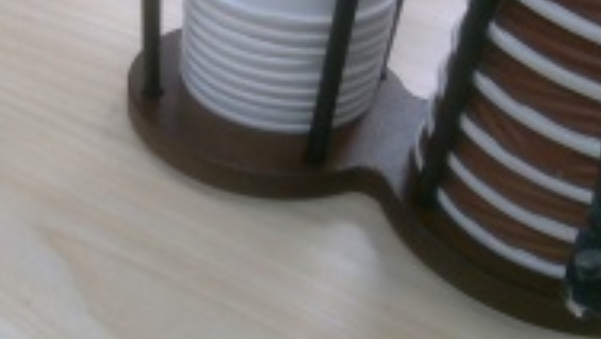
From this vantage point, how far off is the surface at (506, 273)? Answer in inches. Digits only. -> 8.2
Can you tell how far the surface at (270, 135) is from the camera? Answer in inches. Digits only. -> 9.4
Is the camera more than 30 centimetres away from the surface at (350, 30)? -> No.
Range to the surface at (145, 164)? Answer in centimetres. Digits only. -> 23.7
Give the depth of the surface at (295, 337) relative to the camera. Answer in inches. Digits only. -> 7.6
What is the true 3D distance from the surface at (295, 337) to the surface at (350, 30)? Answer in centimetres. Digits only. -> 8.8
